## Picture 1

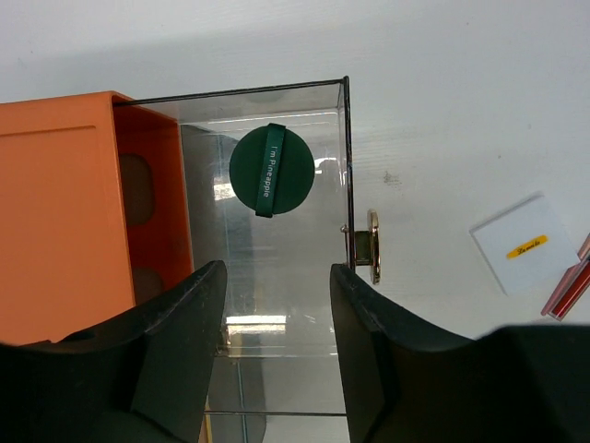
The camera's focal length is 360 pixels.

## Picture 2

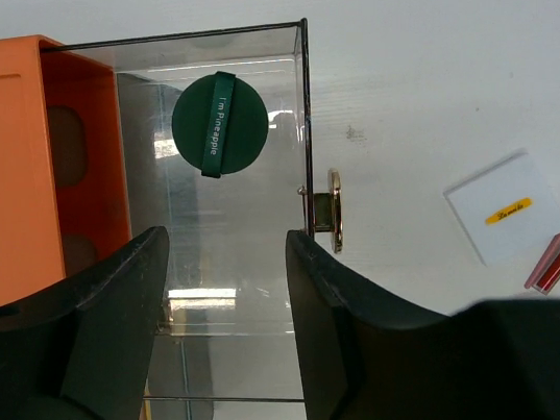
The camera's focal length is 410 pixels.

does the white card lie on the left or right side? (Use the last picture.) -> right
